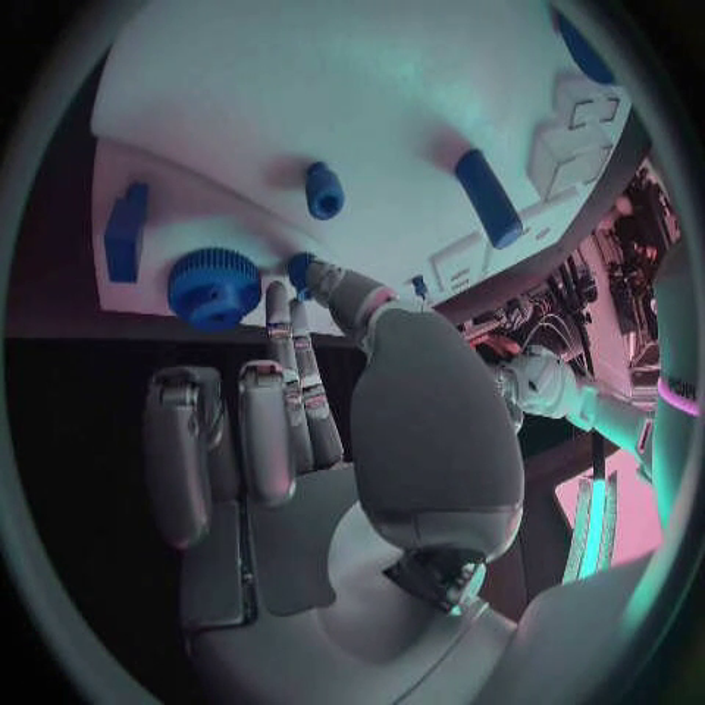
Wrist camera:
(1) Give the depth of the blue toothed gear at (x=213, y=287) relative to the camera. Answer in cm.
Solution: Approx. 9.4 centimeters.
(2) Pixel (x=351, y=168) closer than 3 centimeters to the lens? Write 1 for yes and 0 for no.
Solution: 0
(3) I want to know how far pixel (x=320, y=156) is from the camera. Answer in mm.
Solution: Approx. 60 millimeters.
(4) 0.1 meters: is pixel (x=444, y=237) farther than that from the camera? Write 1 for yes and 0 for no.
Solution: 1
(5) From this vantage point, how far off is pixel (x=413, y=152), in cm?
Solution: Approx. 6.7 centimeters.
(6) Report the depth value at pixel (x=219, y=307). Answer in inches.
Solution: Approx. 4.0 inches.
